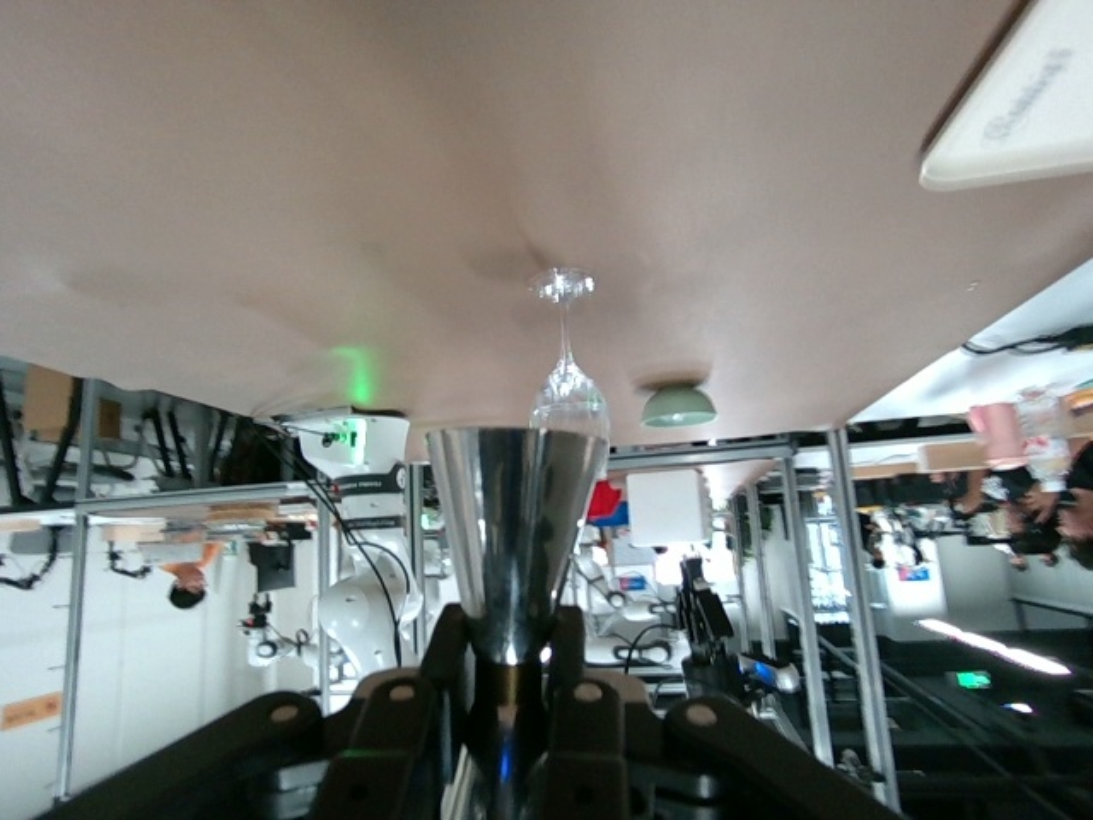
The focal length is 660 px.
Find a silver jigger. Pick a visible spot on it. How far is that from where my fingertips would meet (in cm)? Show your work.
Where the fingertips would meet: pixel (510, 667), depth ≈ 16.4 cm
Silver jigger: pixel (514, 487), depth ≈ 13.4 cm
Ahead = object depth - fingertip depth = 13.4 - 16.4 = -3.0 cm
Right of the fingertips ≈ 0.3 cm
Down from the fingertips ≈ -4.8 cm
Total distance = √(ahead² + right² + down²) = √((-3.0)² + 0.3² + (-4.8)²) = 5.7 cm
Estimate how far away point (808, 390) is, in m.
1.27
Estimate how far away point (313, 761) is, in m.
0.11
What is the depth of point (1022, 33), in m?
0.35
